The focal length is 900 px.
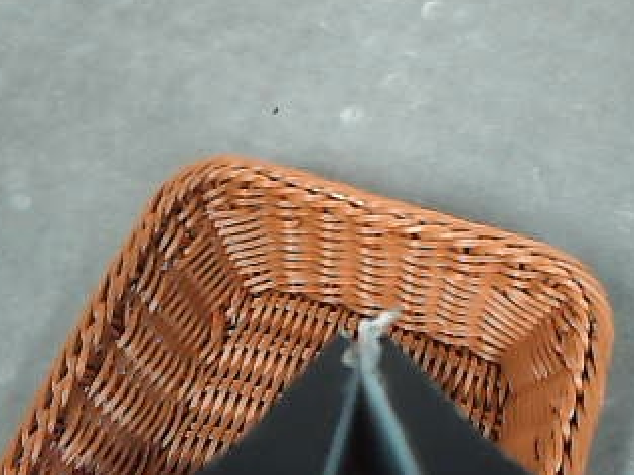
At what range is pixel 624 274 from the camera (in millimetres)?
420

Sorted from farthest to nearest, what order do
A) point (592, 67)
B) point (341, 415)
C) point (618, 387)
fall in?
point (592, 67) > point (618, 387) > point (341, 415)

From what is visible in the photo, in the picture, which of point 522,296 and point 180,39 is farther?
point 180,39

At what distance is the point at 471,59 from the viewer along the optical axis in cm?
48.6

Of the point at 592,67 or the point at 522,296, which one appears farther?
the point at 592,67

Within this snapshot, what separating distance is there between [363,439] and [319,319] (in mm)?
298

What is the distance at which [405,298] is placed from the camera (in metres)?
0.396

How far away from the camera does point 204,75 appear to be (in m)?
0.495

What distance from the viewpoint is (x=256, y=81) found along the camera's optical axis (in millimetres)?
491

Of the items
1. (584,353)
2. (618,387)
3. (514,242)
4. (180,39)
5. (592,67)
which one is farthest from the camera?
(180,39)

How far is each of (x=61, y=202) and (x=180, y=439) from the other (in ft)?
0.473

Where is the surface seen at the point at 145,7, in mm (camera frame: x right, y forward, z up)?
(-98, 522, 133)

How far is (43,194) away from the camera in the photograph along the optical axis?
46.7 cm

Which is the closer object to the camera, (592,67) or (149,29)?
(592,67)

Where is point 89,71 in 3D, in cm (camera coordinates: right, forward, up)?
(-12.5, 50.3, 9.2)

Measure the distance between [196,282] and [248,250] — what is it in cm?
2.7

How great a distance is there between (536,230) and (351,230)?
0.351ft

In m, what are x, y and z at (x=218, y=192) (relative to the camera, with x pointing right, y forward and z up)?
(-0.042, 0.390, 0.020)

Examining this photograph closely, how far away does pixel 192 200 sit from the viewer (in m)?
0.389

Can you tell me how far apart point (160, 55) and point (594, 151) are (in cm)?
24.1

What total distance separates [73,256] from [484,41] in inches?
9.61

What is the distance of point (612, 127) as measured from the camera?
0.458 metres

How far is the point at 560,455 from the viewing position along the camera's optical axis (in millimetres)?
323
